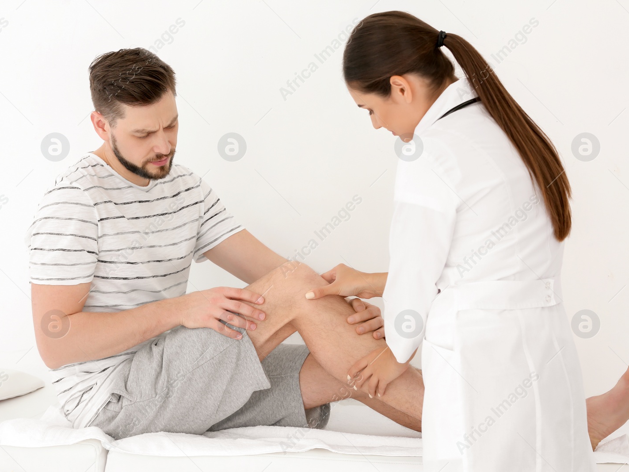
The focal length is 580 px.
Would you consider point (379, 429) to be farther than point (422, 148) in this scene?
Yes

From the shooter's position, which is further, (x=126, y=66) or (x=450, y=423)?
(x=126, y=66)

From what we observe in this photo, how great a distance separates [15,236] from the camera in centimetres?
242

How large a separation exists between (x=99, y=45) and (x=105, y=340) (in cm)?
138

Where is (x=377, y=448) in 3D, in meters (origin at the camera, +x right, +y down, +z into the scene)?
(0.15, 0.50, 1.37)

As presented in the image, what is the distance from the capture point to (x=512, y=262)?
110 centimetres

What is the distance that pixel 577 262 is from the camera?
222 cm

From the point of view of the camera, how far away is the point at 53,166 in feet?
7.83

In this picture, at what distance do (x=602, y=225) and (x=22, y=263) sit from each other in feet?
7.65

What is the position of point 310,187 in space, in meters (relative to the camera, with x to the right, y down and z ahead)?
(-0.01, -0.19, 2.28)

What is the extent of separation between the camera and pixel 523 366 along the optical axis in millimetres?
1085

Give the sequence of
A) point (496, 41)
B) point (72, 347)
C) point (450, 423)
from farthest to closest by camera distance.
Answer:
point (496, 41) > point (72, 347) > point (450, 423)

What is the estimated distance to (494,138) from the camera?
1.12m

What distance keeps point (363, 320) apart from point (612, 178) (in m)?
1.29

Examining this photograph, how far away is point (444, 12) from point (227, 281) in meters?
1.34

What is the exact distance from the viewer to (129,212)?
158cm

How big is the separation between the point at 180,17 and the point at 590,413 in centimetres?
194

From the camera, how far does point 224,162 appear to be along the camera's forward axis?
2.30 metres

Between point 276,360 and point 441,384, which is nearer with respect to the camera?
point 441,384

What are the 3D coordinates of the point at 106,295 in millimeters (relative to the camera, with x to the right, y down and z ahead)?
(-547, 157, 1528)

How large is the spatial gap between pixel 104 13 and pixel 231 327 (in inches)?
59.5

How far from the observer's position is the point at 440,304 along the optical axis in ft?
3.69

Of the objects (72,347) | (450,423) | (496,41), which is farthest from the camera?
(496,41)
